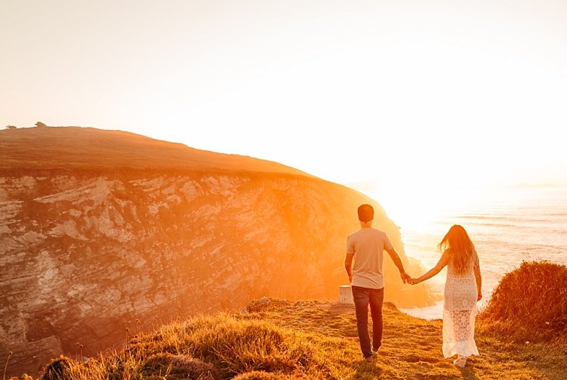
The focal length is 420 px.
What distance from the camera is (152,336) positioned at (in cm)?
817

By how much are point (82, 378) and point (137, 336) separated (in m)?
3.08

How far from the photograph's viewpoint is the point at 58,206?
32280 mm

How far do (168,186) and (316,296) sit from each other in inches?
688

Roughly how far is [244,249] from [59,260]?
1374 cm

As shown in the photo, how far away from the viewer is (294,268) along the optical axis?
131 ft

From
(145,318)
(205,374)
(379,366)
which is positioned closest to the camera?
(205,374)

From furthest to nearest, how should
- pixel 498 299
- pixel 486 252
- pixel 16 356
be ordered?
pixel 486 252 > pixel 16 356 > pixel 498 299

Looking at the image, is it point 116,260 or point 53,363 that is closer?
point 53,363

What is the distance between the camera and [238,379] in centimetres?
526

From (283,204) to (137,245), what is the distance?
15.0m

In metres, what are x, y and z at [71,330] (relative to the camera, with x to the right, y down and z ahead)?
(-12.79, 8.71, 27.37)

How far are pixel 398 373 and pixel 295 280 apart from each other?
33.4 m

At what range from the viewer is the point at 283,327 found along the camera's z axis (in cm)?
989

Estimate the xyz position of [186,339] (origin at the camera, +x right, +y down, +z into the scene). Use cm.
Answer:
(-157, 252, 713)

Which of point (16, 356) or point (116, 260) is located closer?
point (16, 356)

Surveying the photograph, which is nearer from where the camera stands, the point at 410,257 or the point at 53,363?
the point at 53,363

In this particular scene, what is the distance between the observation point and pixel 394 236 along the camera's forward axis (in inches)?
2045

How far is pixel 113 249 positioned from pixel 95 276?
2.43 m

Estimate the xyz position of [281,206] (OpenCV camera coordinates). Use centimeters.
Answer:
(2, 182, 4272)

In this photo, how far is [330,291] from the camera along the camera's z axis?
41818 mm

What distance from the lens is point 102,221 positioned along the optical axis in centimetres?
3293

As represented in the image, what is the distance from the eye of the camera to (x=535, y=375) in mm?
6768
